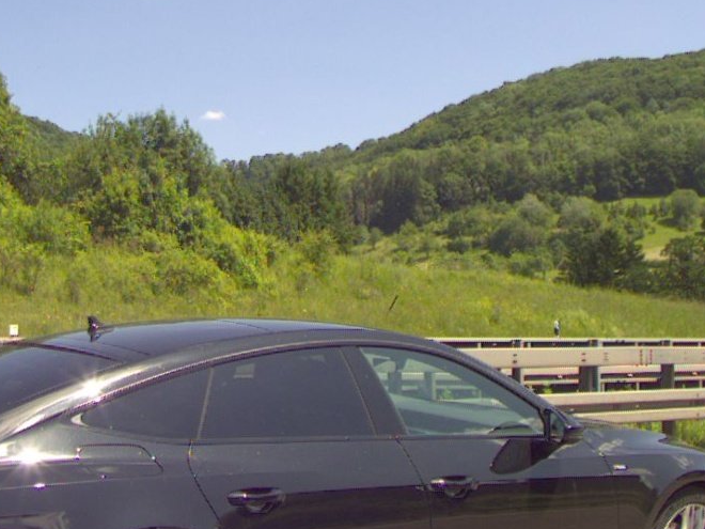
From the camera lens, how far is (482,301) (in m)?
45.1

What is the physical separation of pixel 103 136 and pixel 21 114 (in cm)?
1294

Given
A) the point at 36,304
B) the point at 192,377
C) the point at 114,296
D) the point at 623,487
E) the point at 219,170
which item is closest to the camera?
the point at 192,377

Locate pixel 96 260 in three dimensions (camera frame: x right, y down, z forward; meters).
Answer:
(-8.79, -0.18, 35.38)

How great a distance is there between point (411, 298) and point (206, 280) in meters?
9.18

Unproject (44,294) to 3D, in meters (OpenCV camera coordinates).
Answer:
(-9.86, 0.89, 32.56)

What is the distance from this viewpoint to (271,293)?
3901 centimetres

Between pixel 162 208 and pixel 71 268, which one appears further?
pixel 162 208

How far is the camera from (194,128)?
6877 centimetres

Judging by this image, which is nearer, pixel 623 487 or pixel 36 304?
pixel 623 487

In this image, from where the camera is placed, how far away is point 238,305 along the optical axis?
36723 millimetres

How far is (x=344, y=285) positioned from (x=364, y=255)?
2206 millimetres

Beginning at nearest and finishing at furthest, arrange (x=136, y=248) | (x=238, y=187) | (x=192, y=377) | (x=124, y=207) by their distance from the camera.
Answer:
1. (x=192, y=377)
2. (x=136, y=248)
3. (x=124, y=207)
4. (x=238, y=187)

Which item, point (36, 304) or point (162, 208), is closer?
point (36, 304)

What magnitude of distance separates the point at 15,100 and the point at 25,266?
22914 mm

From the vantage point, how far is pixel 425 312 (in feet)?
138

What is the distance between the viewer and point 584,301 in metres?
49.2

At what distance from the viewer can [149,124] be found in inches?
2646

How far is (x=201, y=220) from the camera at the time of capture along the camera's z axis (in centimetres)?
4045

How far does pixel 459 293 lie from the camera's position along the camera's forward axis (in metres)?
45.3

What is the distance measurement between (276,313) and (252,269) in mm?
3388

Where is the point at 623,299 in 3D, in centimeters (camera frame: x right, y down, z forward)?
(1183, 158, 5146)

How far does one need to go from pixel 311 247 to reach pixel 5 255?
14708 millimetres
